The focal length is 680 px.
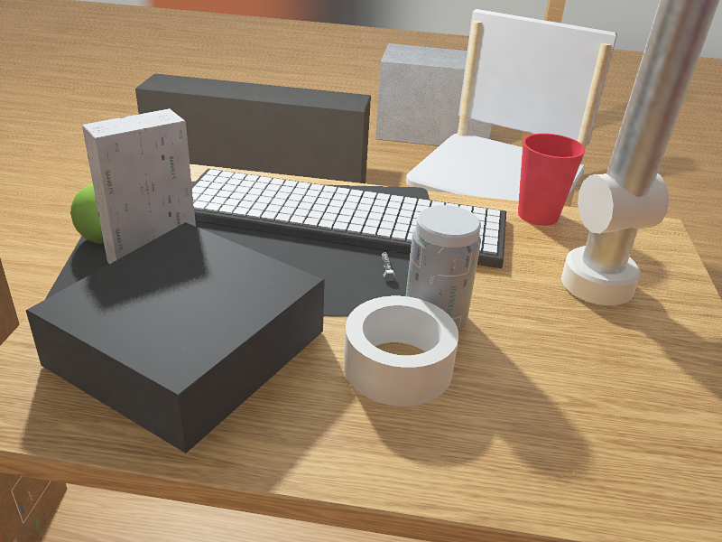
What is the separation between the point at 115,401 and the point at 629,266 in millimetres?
574

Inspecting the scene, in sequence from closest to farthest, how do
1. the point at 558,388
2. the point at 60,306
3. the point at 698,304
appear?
the point at 60,306 → the point at 558,388 → the point at 698,304

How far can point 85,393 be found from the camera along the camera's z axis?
0.62m

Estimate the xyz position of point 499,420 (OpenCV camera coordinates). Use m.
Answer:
(0.127, 0.137, 0.621)

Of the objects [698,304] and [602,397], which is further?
[698,304]

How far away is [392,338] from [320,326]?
75 mm

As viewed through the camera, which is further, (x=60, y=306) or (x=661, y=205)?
(x=661, y=205)

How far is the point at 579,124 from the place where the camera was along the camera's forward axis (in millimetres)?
2036

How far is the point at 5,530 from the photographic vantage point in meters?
1.33

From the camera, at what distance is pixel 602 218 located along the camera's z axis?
0.73 metres

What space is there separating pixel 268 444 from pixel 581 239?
526 mm

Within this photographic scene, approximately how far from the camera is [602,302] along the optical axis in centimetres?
77.2

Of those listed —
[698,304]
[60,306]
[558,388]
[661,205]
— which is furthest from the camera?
[698,304]

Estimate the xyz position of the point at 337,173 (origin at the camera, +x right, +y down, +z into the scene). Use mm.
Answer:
(-95, -384, 2687)

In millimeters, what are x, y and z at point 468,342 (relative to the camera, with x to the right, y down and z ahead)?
(113, 75, 712)

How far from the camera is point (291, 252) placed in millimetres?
838

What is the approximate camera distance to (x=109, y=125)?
708 mm

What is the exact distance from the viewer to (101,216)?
75.6cm

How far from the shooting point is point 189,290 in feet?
2.12

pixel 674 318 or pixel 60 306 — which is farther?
pixel 674 318

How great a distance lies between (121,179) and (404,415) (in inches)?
15.11

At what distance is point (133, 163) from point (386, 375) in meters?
0.35

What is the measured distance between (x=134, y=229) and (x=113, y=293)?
0.446 ft
